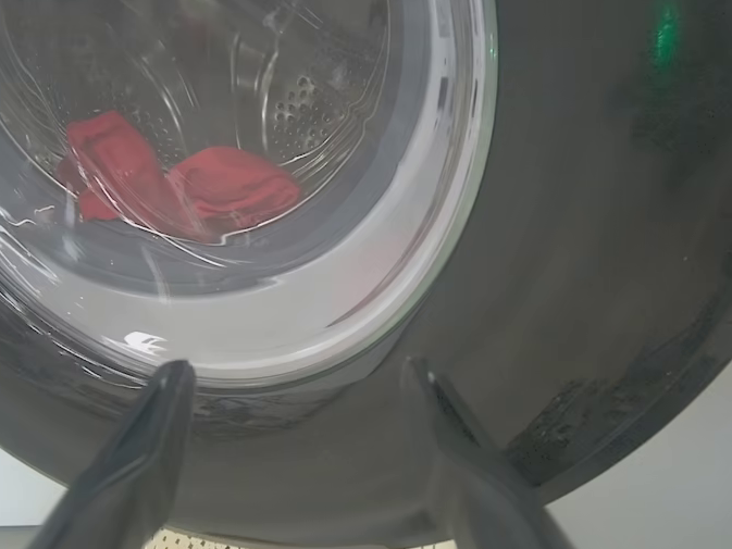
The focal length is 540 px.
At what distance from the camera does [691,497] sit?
742 millimetres

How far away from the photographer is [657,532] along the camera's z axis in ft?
2.237

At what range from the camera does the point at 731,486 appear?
2.546 ft

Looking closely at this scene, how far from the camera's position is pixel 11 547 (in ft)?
1.585

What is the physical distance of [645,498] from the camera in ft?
2.371

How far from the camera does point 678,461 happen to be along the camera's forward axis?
2.613 feet

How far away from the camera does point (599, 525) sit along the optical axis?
2.196 feet

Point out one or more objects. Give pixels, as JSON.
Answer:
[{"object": "clothes", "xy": [177, 186]}, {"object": "door", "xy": [635, 234]}]

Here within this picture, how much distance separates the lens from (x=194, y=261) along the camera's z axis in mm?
390
